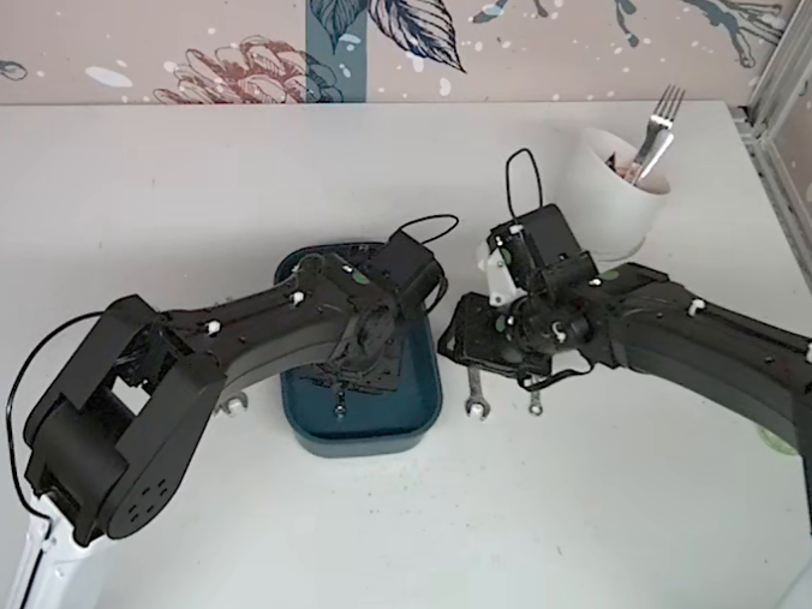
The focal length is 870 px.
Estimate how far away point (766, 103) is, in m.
1.24
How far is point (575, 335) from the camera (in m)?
0.68
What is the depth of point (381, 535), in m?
0.88
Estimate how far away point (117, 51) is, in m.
1.21
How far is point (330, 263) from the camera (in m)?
0.75
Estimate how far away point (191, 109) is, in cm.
127.0
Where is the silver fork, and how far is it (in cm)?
(660, 125), 105.4 cm
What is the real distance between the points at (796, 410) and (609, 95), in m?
0.83
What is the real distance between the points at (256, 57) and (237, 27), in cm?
5.1
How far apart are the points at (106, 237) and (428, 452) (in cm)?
48.4
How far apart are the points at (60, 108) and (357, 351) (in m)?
0.71
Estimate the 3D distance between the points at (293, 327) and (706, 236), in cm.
69.8
